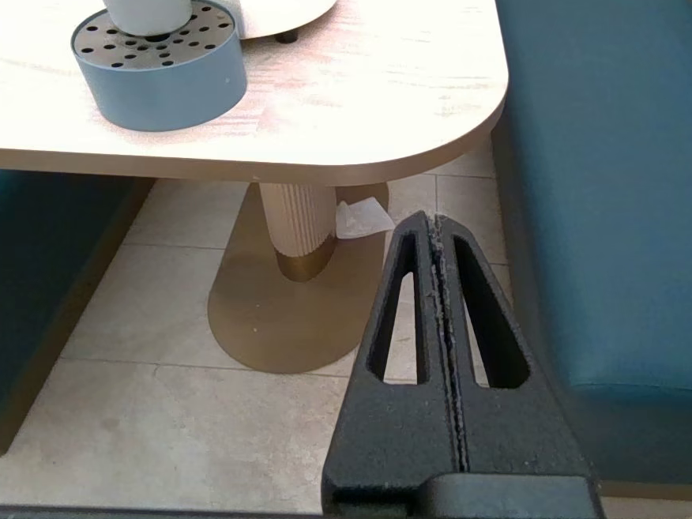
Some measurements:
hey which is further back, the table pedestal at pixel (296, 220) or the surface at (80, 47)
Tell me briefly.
Farther: the table pedestal at pixel (296, 220)
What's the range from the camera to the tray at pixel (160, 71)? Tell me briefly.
About 35.5 centimeters.
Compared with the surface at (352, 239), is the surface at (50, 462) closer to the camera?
yes
